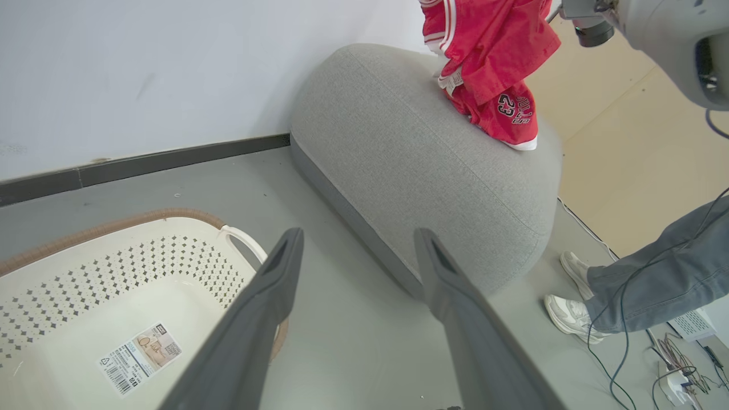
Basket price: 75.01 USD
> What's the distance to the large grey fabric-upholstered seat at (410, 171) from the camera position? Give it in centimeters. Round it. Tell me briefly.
The depth is 48 centimeters.
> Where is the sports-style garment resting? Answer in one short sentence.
It is lying on top of the grey upholstered seat.
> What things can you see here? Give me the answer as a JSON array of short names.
["basket", "label sticker", "upholstered seat", "garment", "gripper fingers", "baseboard", "wall", "person's leg", "shoes", "cables", "robot arm"]
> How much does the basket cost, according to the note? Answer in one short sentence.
The basket costs 75.01 USD.
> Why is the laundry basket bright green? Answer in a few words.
It isn't green; it's white with a brown rim.
